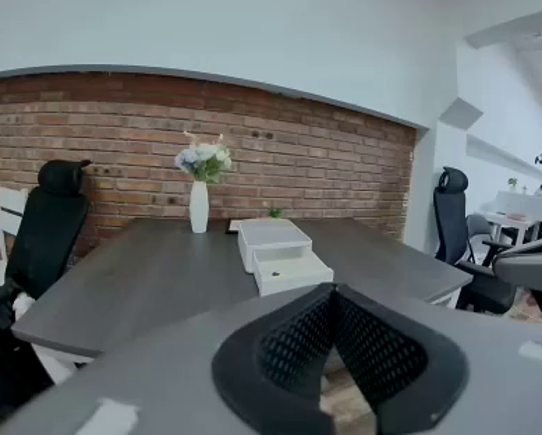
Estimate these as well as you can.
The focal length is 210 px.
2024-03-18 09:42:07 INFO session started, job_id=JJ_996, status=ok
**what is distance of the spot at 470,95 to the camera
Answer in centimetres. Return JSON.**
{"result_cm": 81.7}

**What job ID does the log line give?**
The job ID in the log line is JJ_996.

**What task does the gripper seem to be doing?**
Possibly opening or closing a drawer

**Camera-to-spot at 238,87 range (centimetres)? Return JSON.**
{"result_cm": 93.8}

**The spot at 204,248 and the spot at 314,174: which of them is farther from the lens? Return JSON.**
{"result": "spot at 314,174"}

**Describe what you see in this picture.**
A black gripper reaches over a grey surface in an office-like room, facing a dark table with a white drawer unit and a vase of flowers in front of a brick wall.

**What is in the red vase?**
The vase is white; it holds flowers.

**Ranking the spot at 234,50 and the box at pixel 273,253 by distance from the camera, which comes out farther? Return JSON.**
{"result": "spot at 234,50"}

